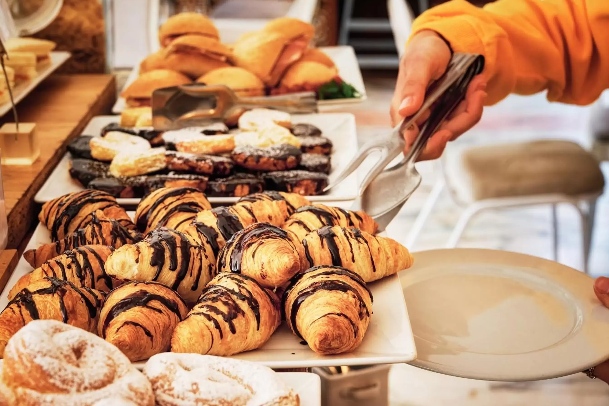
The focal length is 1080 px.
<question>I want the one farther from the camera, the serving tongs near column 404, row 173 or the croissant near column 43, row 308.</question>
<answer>The serving tongs.</answer>
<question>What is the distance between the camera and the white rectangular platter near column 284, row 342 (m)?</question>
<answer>Roughly 0.890 m from the viewpoint.</answer>
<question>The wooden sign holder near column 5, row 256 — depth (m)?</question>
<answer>The depth is 1.003 m.</answer>
